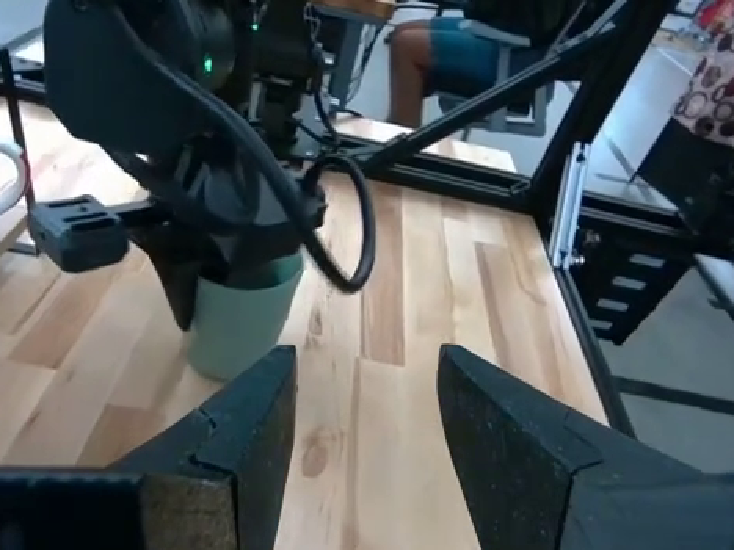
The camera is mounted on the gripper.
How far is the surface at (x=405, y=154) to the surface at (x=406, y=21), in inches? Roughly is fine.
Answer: Approx. 64 inches.
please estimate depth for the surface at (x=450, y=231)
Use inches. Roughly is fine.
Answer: Approx. 25 inches.
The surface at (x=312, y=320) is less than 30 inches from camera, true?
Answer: Yes.
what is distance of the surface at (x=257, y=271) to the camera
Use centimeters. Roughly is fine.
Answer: Approx. 31 centimeters.
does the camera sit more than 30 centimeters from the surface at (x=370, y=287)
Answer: Yes.
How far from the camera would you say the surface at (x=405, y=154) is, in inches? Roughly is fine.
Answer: Approx. 26 inches.
